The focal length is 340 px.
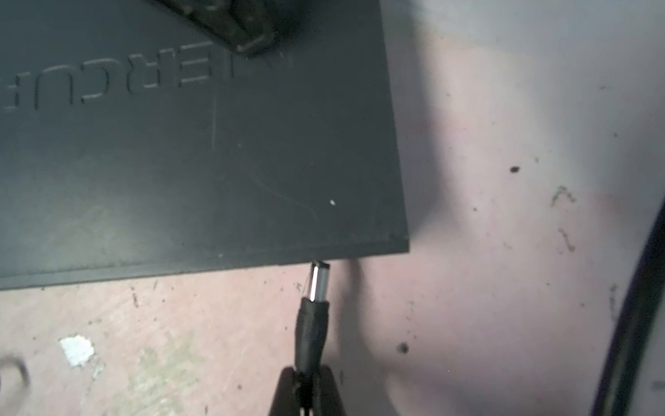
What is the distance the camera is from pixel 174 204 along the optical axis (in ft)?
0.295

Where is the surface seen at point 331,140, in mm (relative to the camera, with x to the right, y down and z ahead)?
(0, -17, 91)

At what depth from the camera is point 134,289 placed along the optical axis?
109 mm

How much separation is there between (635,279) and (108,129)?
14.9 centimetres

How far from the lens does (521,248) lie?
0.107 metres

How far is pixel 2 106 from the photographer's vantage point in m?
0.096

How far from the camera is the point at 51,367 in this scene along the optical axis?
0.108 m

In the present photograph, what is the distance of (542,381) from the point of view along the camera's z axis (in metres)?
0.104

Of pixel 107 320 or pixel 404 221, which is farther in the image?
pixel 107 320

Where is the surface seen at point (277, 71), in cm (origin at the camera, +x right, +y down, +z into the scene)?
(-1.6, -3.6, 9.4)

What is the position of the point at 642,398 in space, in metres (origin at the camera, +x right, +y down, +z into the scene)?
(0.085, 0.049, 0.103)

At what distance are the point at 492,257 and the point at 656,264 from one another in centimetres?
3.7

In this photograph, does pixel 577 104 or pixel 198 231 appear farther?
pixel 577 104

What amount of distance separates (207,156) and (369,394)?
0.264ft

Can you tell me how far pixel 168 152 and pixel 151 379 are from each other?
69 mm

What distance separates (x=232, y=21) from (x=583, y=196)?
0.363 ft

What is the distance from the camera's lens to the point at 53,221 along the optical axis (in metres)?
0.091

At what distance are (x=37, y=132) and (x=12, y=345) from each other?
7.0cm

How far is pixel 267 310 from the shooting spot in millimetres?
107

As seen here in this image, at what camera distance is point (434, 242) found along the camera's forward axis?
108mm
